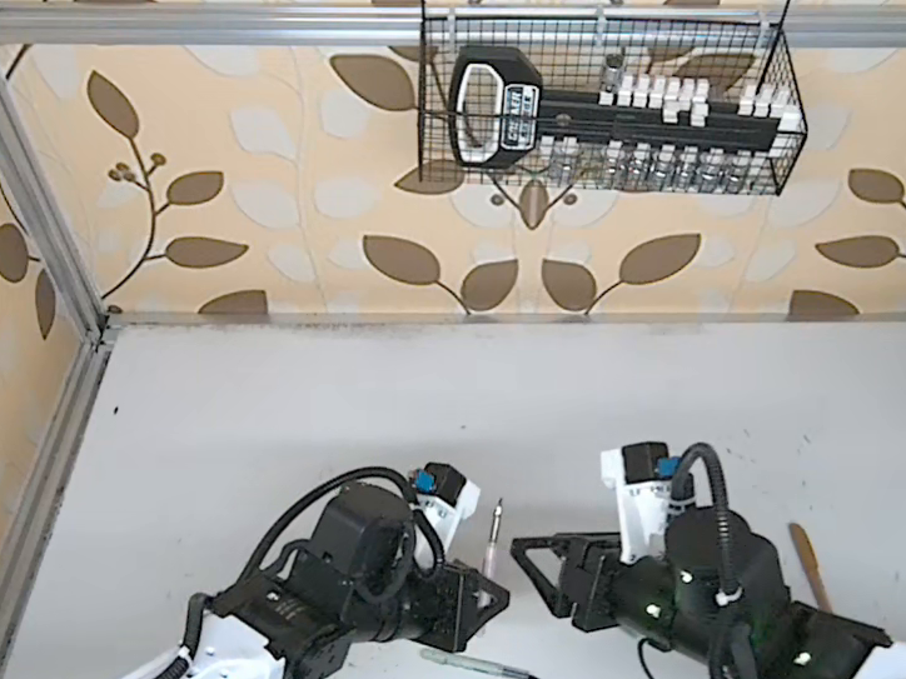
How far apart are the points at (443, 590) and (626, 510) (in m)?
0.159
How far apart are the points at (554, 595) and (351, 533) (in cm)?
16.9
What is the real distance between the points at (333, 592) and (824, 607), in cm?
56.2
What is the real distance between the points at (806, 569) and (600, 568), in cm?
40.8
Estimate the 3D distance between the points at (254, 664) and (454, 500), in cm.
24.2
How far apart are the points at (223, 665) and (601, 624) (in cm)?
28.2
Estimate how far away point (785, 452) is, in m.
1.088
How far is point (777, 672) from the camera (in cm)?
60.5
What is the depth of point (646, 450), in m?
0.696
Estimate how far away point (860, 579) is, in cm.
97.8
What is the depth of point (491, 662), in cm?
91.9
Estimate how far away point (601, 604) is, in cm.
69.4
